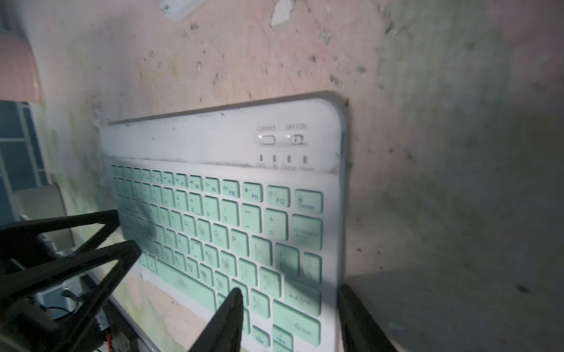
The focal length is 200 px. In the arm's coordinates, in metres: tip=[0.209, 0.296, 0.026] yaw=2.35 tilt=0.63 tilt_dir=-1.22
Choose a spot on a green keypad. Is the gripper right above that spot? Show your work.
Green keypad: at (275, 216)
Going straight down, the gripper lands at: (293, 286)
Gap right in the picture: about -0.012 m
Gap up in the picture: about 0.032 m
Picture right, in the arm's axes = (cos(yaw), sin(yaw)) = (cos(2.35), sin(2.35)) = (-0.703, 0.711)
Picture up, in the arm's axes = (-sin(yaw), cos(yaw)) = (-0.711, -0.703)
Move = gap right * picture right + gap up * picture up = -0.012 * (-0.703, 0.711) + 0.032 * (-0.711, -0.703) = (-0.014, -0.031) m
New position = tip + move = (0.209, 0.296) + (-0.014, -0.031) = (0.195, 0.265) m
Length of the move = sqrt((-0.014)^2 + (-0.031)^2) = 0.034 m
Lined up (within 0.02 m)? 0.034 >= 0.02, so no
